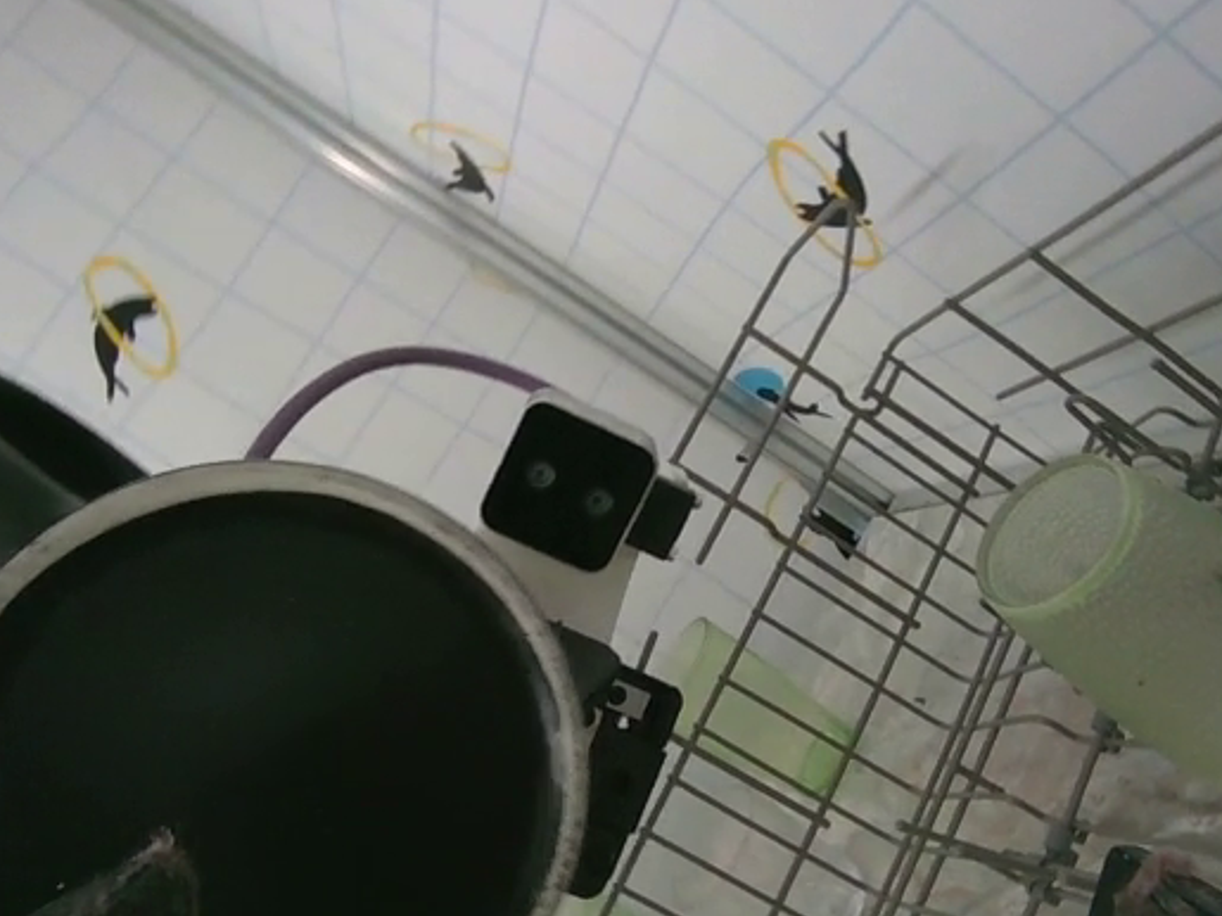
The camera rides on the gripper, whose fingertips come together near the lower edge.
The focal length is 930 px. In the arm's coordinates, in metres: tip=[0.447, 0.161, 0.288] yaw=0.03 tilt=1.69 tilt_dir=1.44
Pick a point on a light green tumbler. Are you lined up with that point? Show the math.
Light green tumbler: pixel (1178, 620)
Where the gripper would land, going straight down: below the picture
Offset right in the picture ~ 0.069 m
Offset up in the picture ~ 0.170 m
Picture right, in the arm's axes = (cos(yaw), sin(yaw)) = (cos(0.03), sin(0.03)) = (1.000, 0.030)
Picture up, in the arm's axes = (-sin(yaw), cos(yaw)) = (-0.030, 1.000)
Move = offset right * picture right + offset up * picture up = 0.069 * (1.000, 0.030) + 0.170 * (-0.030, 1.000) = (0.064, 0.172) m
New position = tip + move = (0.447, 0.161) + (0.064, 0.172) = (0.511, 0.333) m
Length of the move = sqrt(0.064**2 + 0.172**2) = 0.184 m
Lined up (within 0.02 m)? 0.184 >= 0.02, so no
